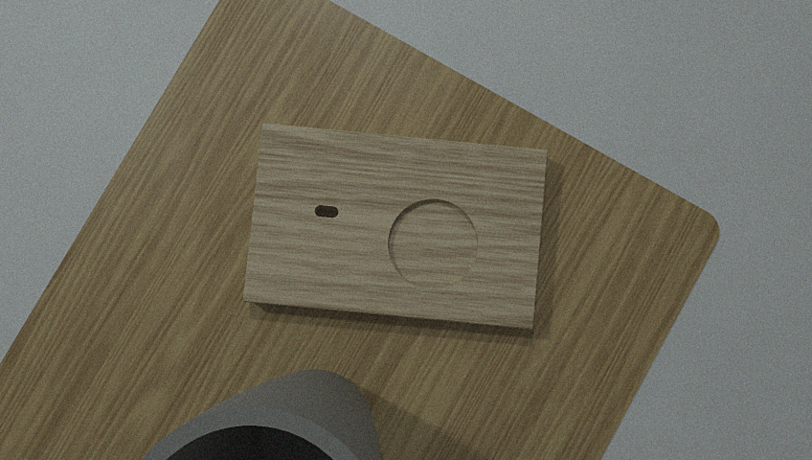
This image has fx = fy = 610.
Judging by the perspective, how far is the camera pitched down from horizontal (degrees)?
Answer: about 87 deg
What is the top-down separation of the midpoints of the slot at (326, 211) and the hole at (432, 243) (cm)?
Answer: about 4.8 centimetres
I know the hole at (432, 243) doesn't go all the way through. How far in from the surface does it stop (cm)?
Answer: about 0.3 centimetres
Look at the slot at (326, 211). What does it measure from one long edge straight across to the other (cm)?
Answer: about 0.5 centimetres
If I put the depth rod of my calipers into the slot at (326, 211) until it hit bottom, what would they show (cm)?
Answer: about 0.9 centimetres
